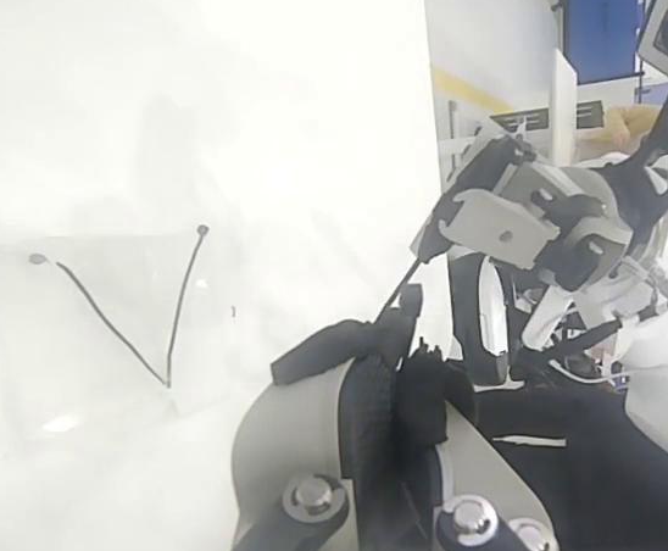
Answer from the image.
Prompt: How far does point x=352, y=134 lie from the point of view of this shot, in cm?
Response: 58.5 centimetres

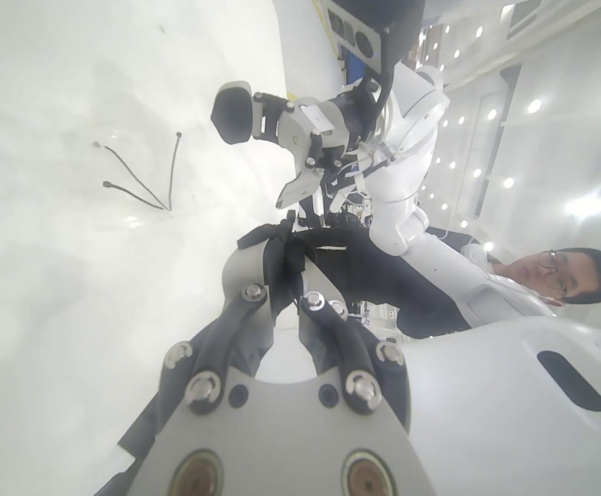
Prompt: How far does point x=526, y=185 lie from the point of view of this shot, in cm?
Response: 391.1 centimetres

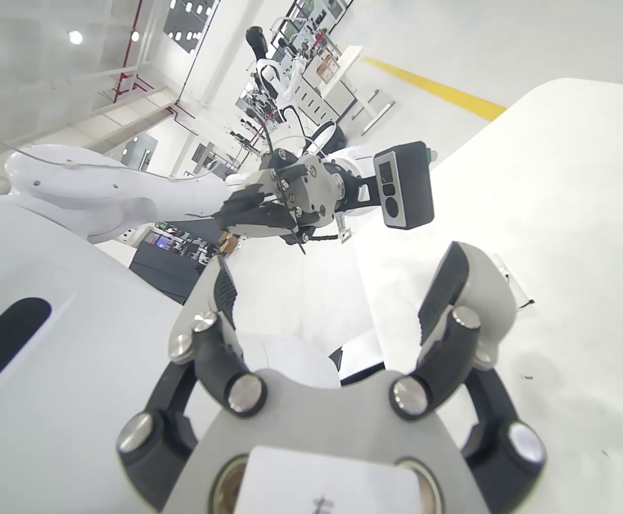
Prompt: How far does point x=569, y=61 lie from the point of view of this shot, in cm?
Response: 120.6 centimetres

